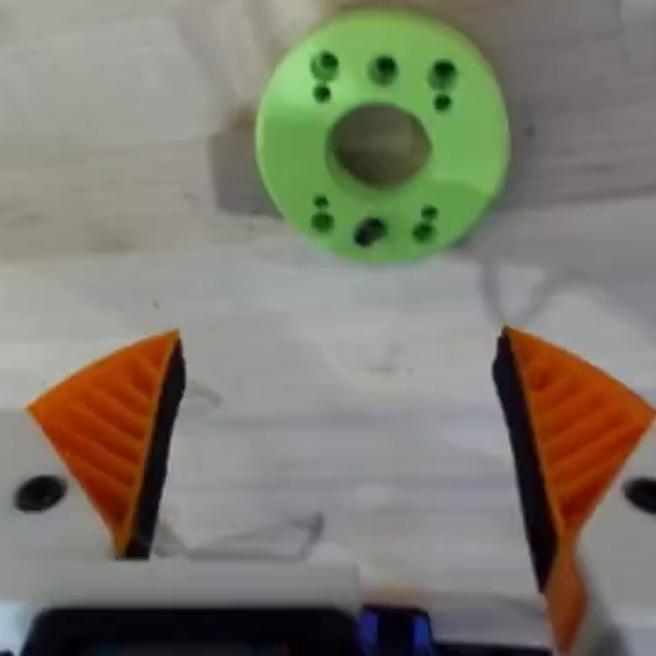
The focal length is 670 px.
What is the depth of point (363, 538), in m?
0.40
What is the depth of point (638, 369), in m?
0.29
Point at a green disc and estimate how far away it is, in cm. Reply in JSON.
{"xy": [385, 57], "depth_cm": 21.9}
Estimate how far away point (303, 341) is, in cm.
31.5
